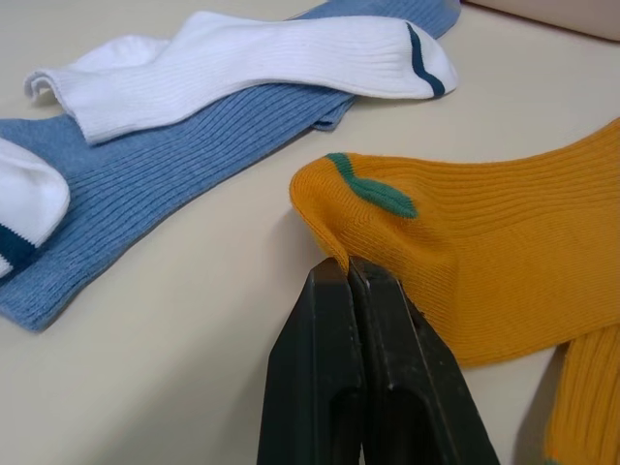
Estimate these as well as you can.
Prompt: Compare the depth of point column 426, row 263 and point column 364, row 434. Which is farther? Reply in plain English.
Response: Point column 426, row 263 is more distant.

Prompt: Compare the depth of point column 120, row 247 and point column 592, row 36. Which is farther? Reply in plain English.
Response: Point column 592, row 36 is more distant.

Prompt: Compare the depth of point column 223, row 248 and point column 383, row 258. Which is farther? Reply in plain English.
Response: Point column 223, row 248 is more distant.

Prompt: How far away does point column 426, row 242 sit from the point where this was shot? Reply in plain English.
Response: 4.3 inches or so.

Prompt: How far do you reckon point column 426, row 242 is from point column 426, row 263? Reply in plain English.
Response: It comes to 0.4 inches.

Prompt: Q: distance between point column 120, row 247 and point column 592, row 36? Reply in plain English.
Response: roughly 12.7 inches

